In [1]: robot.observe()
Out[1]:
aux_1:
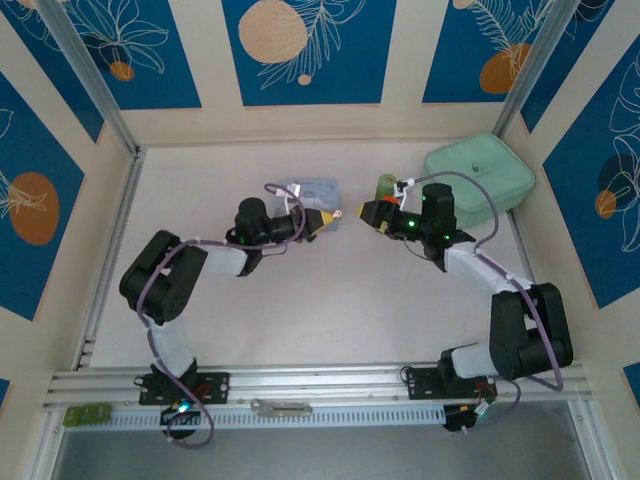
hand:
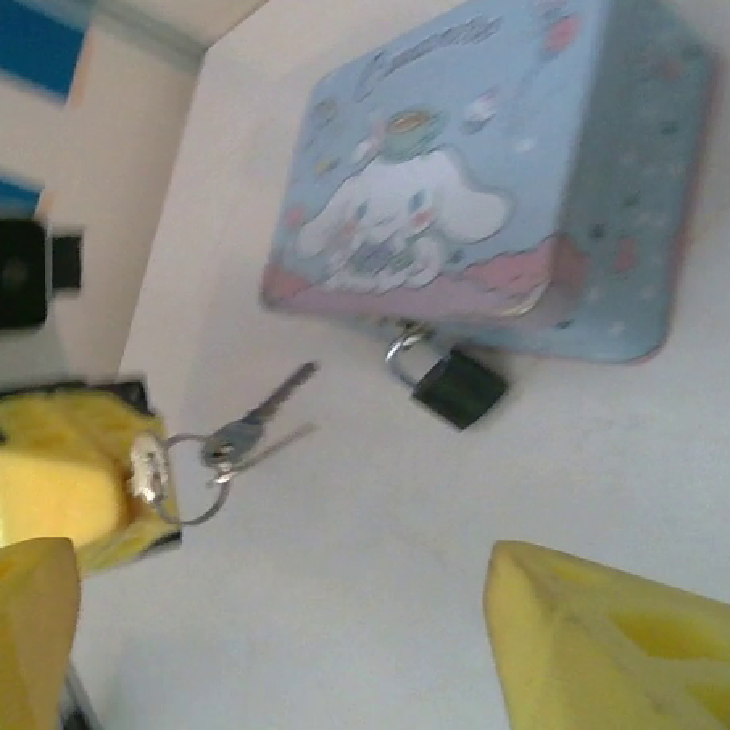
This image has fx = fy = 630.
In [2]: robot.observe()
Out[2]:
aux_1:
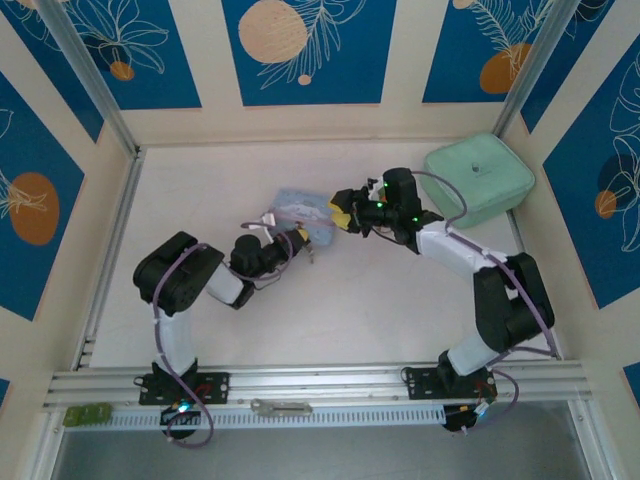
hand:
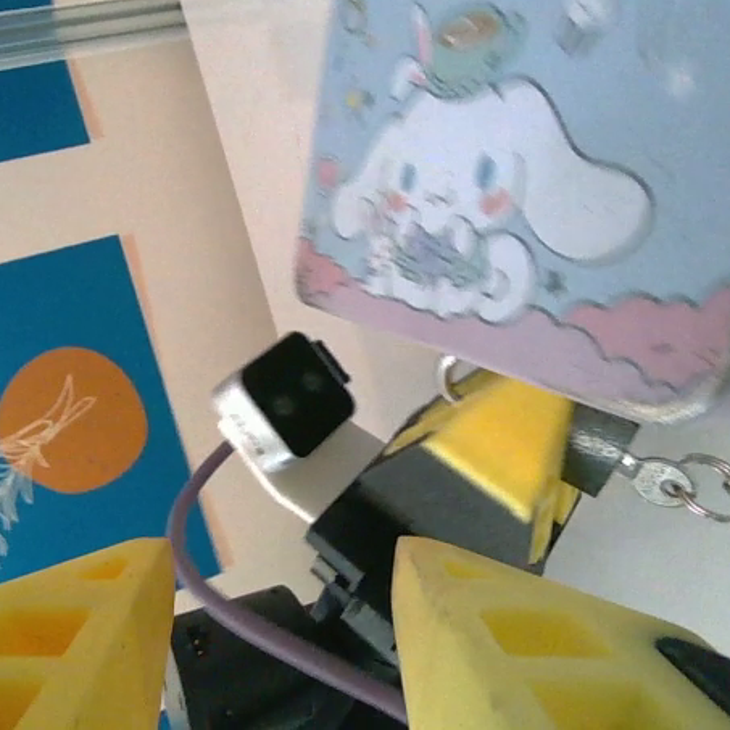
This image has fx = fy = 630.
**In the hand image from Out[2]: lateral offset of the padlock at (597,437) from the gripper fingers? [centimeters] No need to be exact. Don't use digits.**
Right: nine centimetres.

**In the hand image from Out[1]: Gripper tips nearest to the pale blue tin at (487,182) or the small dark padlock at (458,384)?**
The pale blue tin.

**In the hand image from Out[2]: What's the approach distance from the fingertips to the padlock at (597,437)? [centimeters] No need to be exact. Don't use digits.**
Eight centimetres.

